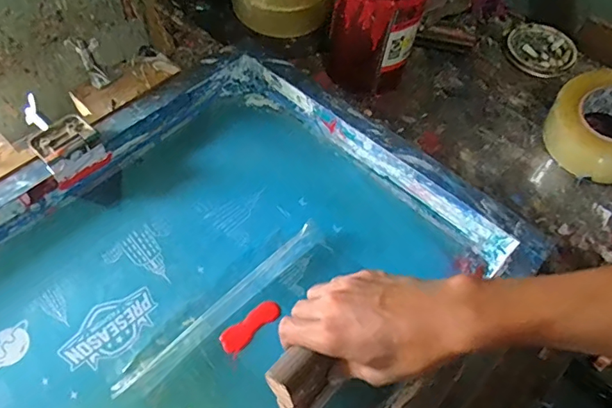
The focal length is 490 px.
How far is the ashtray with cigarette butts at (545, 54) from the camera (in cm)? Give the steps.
Endpoints: (503, 49), (577, 49)
Real span ≈ 10.9 cm
Span in pixels = 577 - 503 = 74 px
Depth = focal length × real span / span in pixels = 490 × 10.9 / 74 = 72.2 cm
